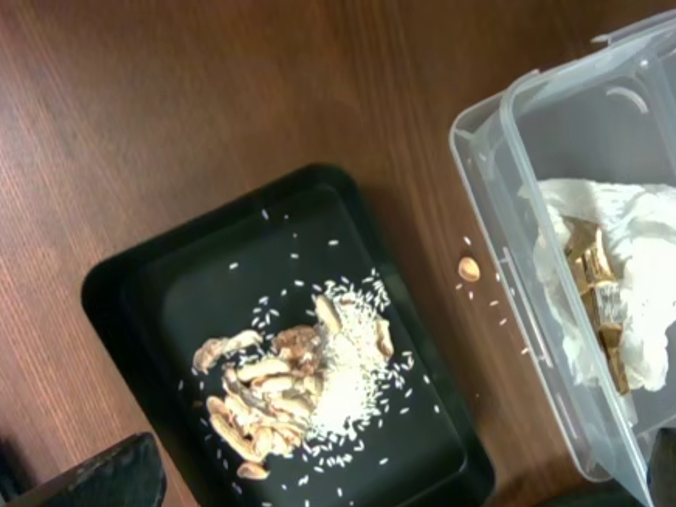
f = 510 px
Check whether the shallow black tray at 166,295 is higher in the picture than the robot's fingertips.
Yes.

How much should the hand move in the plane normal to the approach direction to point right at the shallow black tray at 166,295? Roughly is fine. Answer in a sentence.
Move 17 centimetres to the left and 9 centimetres down.

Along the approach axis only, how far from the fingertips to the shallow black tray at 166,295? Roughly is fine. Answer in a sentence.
I'd say 24 centimetres.

